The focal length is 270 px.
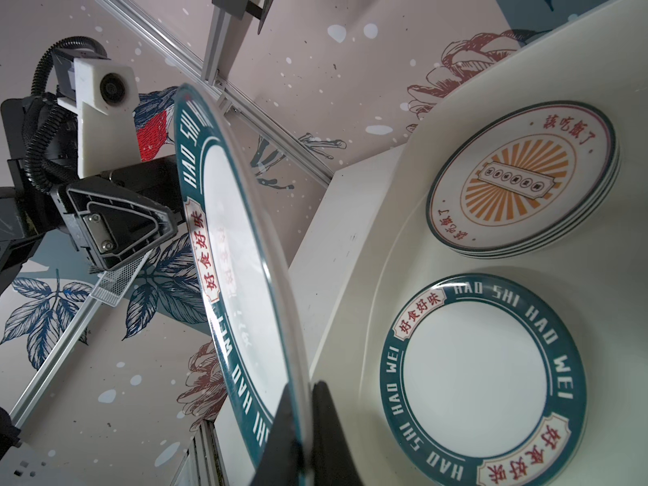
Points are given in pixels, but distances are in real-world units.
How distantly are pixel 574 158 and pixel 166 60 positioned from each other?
2.658 feet

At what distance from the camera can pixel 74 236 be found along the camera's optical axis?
0.661 ft

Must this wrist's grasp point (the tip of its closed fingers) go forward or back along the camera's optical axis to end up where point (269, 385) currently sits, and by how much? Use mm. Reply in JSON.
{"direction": "forward", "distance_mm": 49}

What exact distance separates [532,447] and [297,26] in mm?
608

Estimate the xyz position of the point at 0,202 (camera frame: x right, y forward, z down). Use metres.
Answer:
(-0.277, 0.214, -0.033)

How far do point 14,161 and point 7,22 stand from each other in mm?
582

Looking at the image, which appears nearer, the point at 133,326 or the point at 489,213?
the point at 489,213

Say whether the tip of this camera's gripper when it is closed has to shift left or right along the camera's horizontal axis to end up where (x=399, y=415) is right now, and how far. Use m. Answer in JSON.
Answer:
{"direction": "right", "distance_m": 0.085}

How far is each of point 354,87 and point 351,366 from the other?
1.573 ft

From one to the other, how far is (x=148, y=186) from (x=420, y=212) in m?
0.338

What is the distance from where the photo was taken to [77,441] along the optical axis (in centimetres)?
57.8

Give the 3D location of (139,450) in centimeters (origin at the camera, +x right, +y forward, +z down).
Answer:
(-44.8, 63.8, 47.0)

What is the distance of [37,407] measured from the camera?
54.2 cm

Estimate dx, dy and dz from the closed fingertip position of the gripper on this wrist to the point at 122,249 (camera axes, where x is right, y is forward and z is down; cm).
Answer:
(-14.4, 10.0, -4.4)

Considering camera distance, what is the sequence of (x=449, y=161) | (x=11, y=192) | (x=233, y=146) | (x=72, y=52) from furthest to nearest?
(x=449, y=161) → (x=11, y=192) → (x=72, y=52) → (x=233, y=146)

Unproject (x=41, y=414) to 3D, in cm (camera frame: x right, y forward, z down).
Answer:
(-60.5, 54.6, 34.4)

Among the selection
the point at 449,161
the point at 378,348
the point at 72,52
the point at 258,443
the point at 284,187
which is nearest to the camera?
the point at 258,443

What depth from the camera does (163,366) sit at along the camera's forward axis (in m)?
0.660

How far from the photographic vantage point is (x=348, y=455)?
0.214 ft

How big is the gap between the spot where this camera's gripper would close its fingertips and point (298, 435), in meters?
0.026

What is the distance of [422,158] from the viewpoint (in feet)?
1.327

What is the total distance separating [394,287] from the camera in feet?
1.236

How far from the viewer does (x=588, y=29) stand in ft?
0.889

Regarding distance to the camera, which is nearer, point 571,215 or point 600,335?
point 600,335

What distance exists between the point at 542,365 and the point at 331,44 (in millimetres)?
520

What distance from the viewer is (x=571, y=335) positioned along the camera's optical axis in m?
0.236
